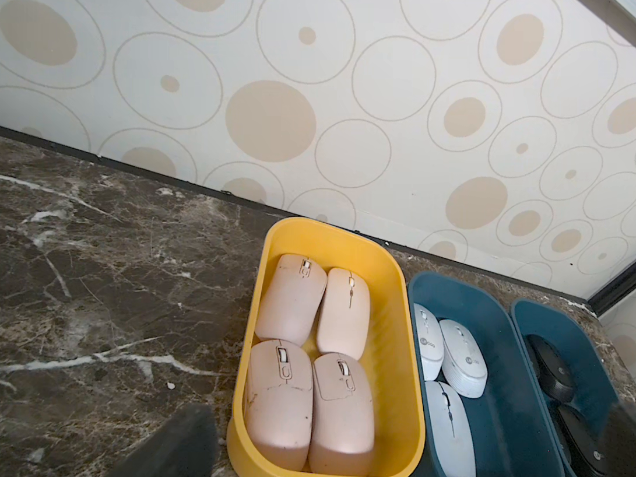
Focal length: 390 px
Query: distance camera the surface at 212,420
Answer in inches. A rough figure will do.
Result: 4 in.
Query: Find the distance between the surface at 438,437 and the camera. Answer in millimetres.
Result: 387 mm.
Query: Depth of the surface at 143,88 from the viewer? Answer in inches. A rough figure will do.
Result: 19 in.
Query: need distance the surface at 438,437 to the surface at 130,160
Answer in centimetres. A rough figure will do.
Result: 46 cm.
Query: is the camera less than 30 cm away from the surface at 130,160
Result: No.
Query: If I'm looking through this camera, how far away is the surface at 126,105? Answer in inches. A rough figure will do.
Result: 19 in.
